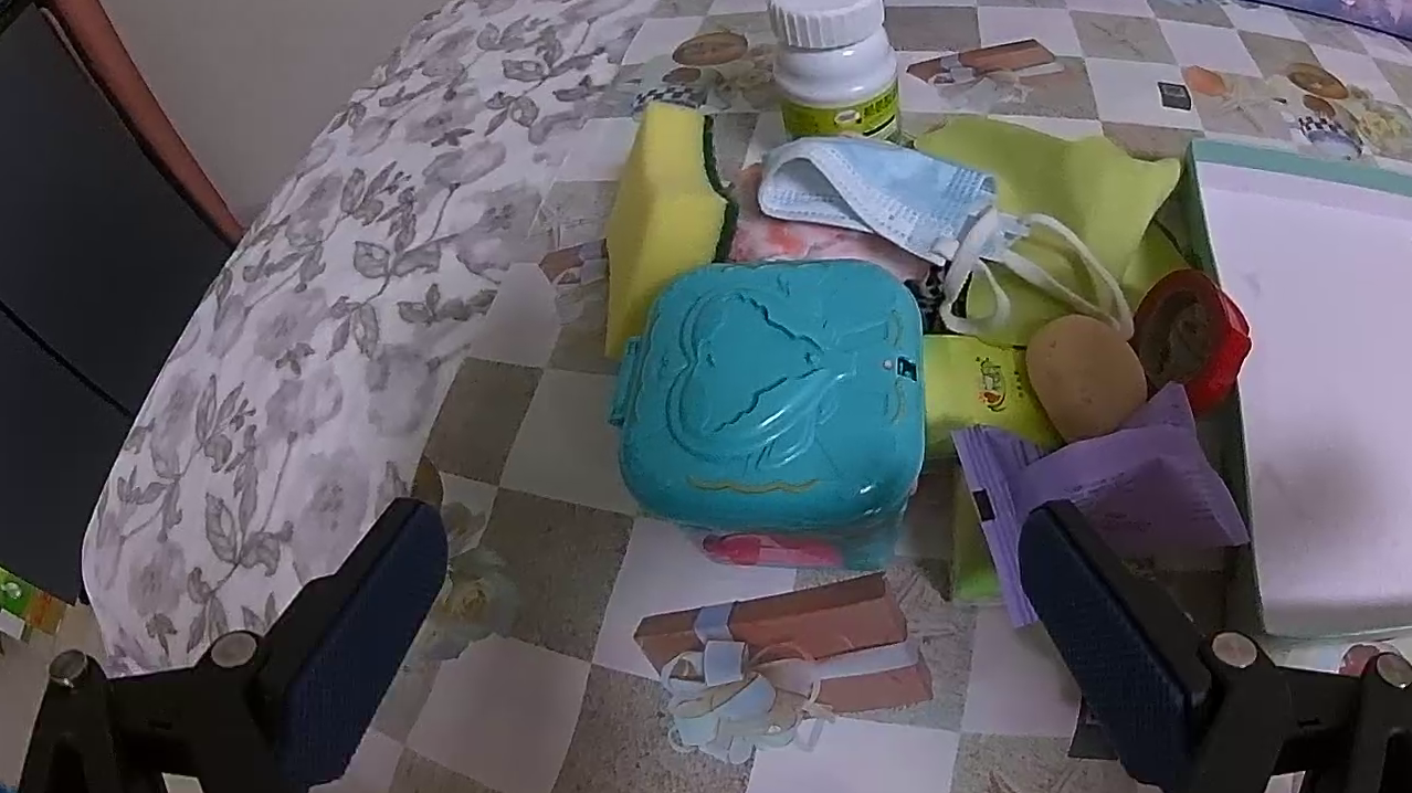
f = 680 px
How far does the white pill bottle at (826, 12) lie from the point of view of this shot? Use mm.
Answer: Around 257 millimeters
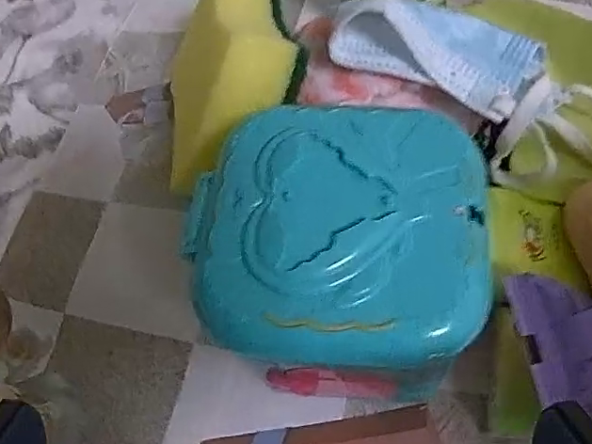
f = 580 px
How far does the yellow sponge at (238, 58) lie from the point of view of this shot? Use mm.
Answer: Around 189 millimeters
